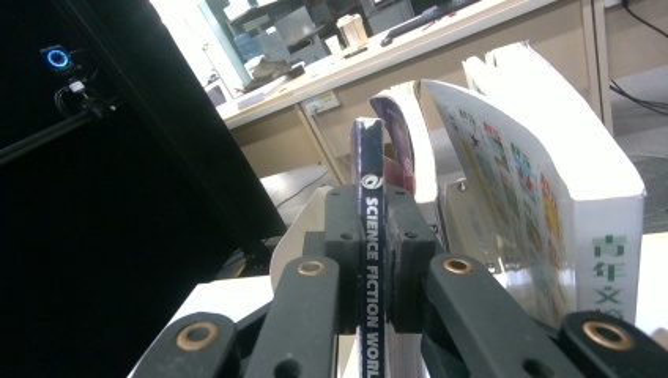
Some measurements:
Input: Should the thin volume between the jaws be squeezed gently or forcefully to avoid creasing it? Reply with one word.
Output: Gently
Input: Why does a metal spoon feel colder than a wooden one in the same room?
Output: Metal conducts heat away from your hand faster than wood does.
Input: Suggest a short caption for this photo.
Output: Robot gripper among upright books
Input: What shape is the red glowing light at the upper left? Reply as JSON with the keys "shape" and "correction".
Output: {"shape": "ring", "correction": "The glowing light is blue, not red."}
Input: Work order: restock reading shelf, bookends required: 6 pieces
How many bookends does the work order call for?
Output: 6 pieces
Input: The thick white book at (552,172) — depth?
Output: about 0.122 m
